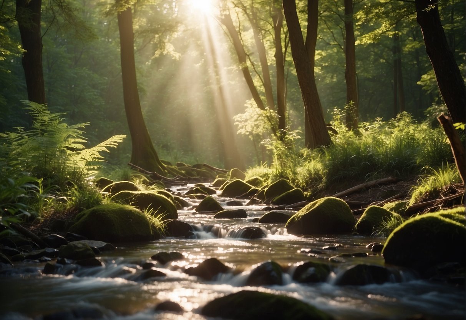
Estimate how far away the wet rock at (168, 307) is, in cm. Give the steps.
Opposite edges: (153, 308), (183, 310)
Real size ≈ 28.8 cm
Apparent size = √((183 - 153)² + (310 - 308)²) = 30 px
Focal length ≈ 460 px
Distance from the camera = focal length · real size / apparent size = 460 · 28.8 / 30 = 441.6 cm
